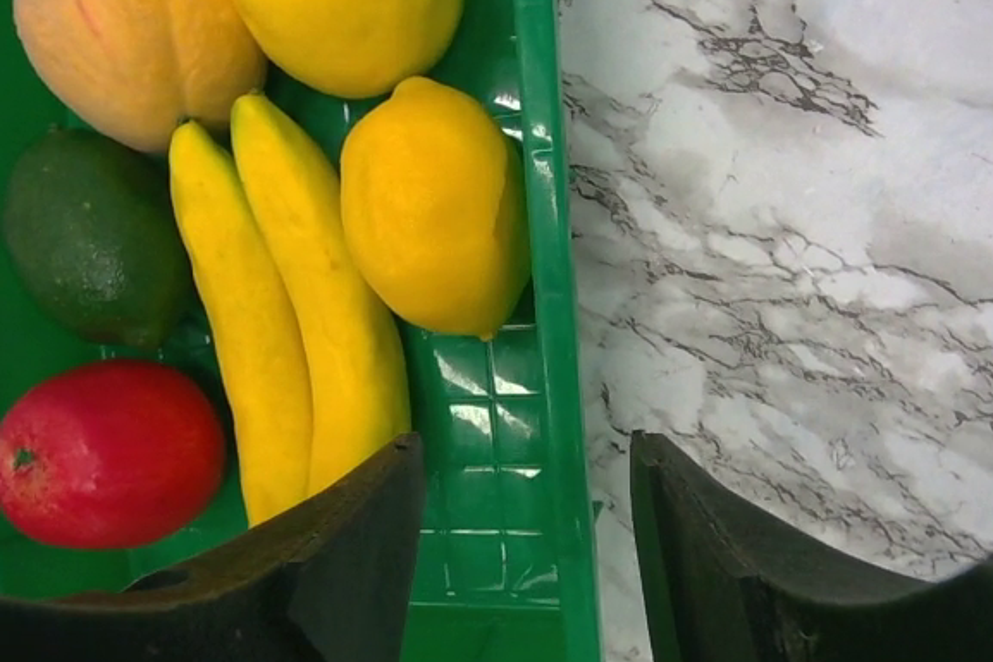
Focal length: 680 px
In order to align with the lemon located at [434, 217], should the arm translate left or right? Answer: left
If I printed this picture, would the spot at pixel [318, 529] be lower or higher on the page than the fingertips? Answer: lower
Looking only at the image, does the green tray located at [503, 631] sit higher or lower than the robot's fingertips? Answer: lower
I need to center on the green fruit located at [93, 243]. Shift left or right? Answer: left
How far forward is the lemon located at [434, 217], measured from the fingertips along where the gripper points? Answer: about 8.7 centimeters
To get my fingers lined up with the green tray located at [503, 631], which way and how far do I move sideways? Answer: 1.5 centimeters to the left
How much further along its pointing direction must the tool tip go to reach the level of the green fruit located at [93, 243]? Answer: about 10.3 centimeters
